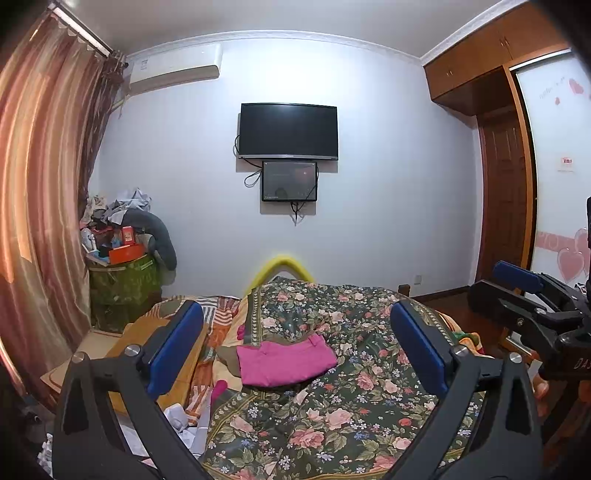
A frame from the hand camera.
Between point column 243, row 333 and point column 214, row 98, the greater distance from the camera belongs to point column 214, row 98.
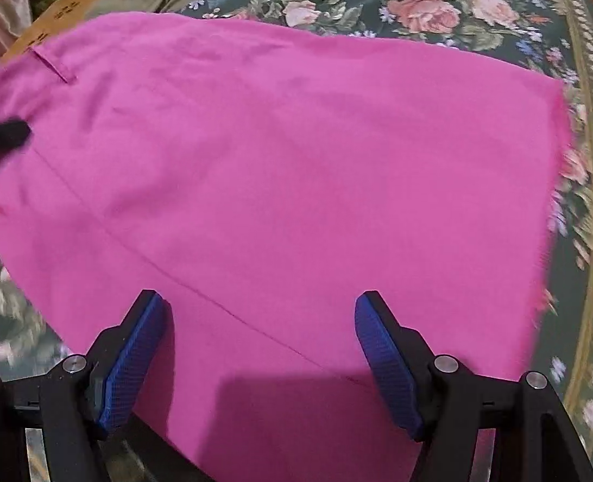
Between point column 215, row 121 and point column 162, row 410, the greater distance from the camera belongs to point column 215, row 121.
